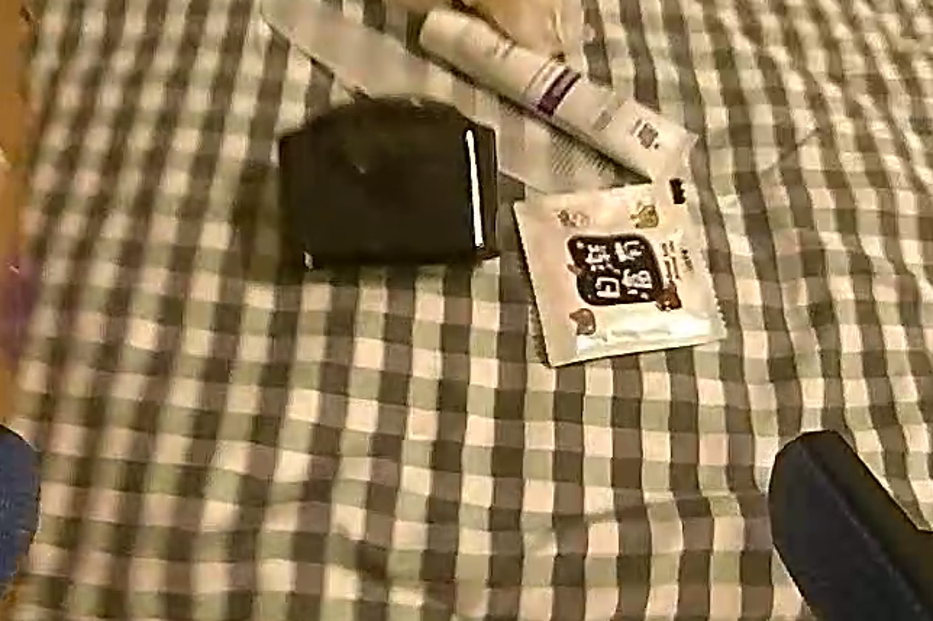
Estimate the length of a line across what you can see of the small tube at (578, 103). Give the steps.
Actual span: about 11.6 cm
Edges: (425, 17), (684, 163)
Apparent span = sqrt((684 - 425)^2 + (163 - 17)^2) = 297 px
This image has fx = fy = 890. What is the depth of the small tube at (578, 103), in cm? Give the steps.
Depth = focal length * actual span / apparent span = 890 * 11.6 / 297 = 34.8 cm
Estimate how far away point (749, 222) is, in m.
0.311
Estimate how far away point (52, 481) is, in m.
0.248
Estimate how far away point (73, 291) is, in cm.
29.2
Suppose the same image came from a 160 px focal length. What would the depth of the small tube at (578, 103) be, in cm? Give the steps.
Depth = focal length * actual span / apparent span = 160 * 11.6 / 297 = 6.2 cm
